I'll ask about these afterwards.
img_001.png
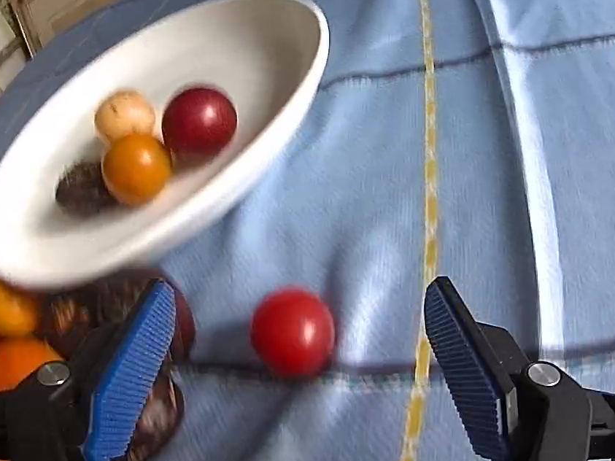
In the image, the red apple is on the left.
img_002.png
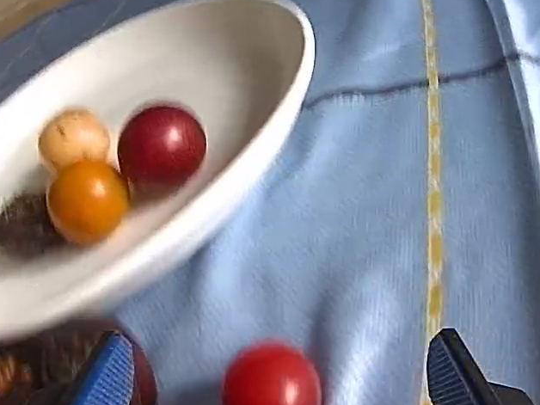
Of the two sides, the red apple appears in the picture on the left.
